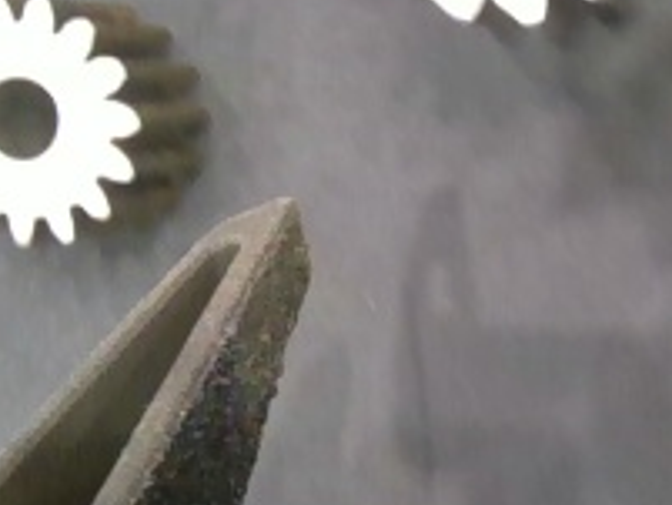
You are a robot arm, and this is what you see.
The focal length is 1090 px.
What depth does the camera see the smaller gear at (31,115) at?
The smaller gear at (31,115) sits about 0.211 meters away.
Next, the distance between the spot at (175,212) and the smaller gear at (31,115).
Just about 0.031 meters.
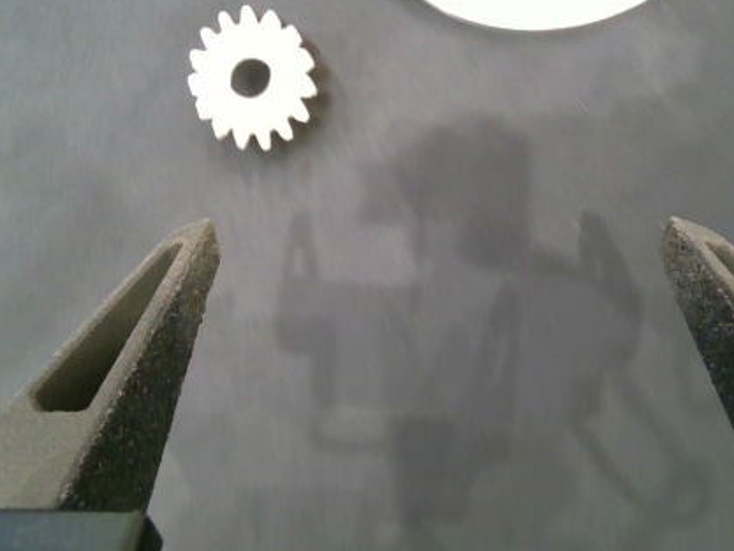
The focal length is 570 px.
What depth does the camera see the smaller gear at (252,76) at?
The smaller gear at (252,76) sits about 0.188 meters away.
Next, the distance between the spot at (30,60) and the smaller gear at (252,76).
Just about 0.099 meters.
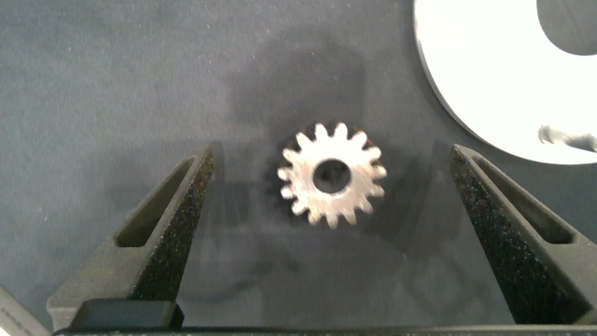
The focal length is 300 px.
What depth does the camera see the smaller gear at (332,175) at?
The smaller gear at (332,175) sits about 0.124 meters away.
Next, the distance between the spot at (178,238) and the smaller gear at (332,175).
Just about 0.062 meters.
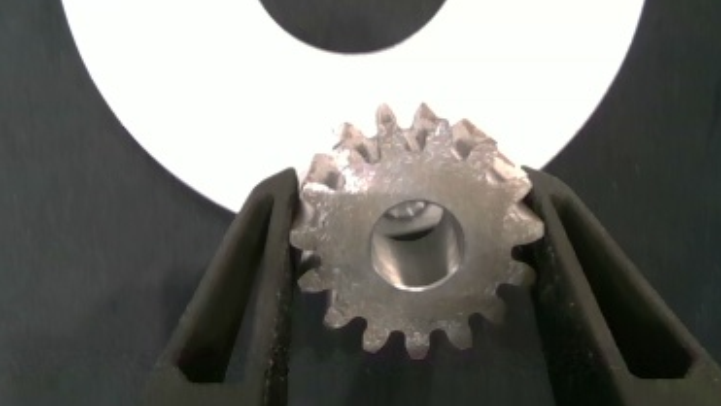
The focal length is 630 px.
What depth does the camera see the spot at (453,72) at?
The spot at (453,72) sits about 0.150 meters away.
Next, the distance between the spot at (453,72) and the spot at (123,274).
Just about 0.099 meters.
